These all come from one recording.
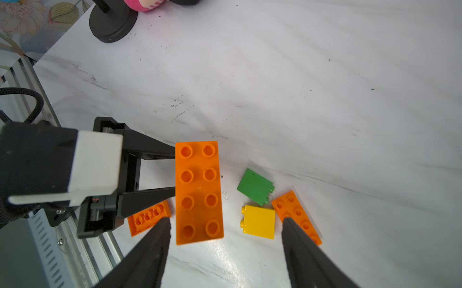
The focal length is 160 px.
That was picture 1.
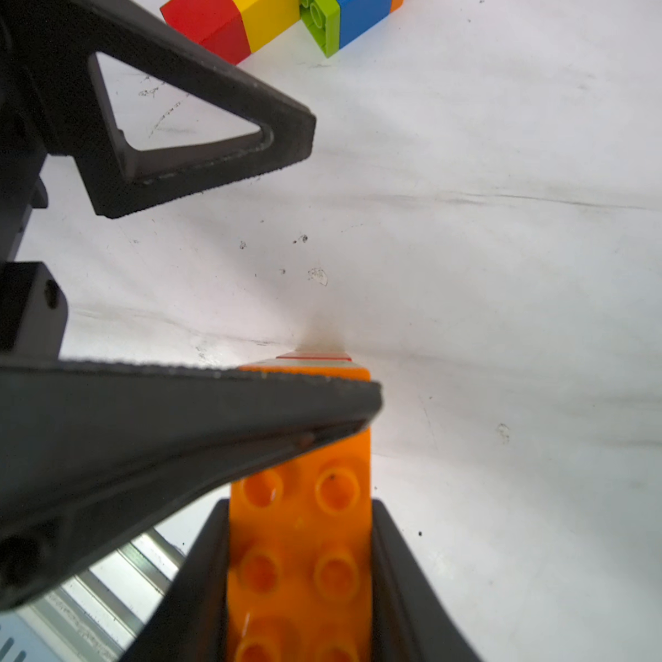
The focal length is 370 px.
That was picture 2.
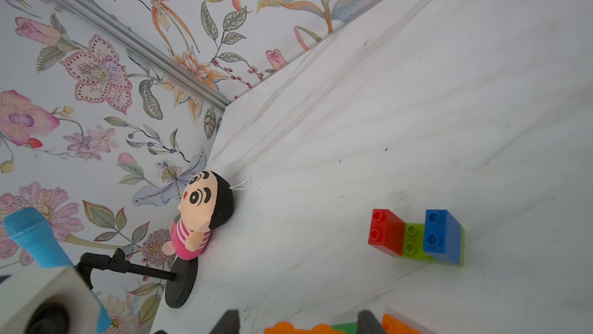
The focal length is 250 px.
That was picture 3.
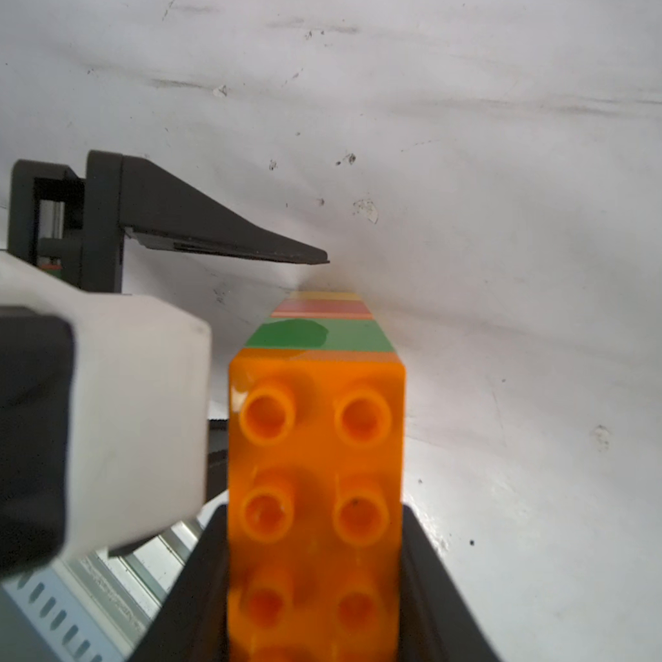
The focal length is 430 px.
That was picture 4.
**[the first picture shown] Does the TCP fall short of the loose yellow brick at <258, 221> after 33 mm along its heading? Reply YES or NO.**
YES

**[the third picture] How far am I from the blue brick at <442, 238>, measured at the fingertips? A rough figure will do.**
roughly 139 mm

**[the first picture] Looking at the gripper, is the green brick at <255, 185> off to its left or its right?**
right

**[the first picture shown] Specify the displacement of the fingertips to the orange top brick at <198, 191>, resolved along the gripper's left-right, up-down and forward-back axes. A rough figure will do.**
19 mm left, then 9 mm up, then 20 mm forward

